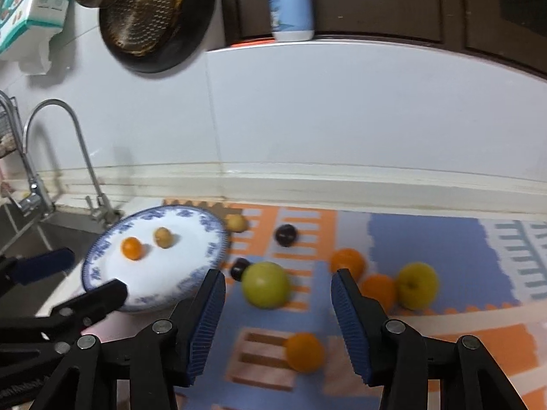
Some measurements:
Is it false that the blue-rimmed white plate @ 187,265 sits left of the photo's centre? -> no
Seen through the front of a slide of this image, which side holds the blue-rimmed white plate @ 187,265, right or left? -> left
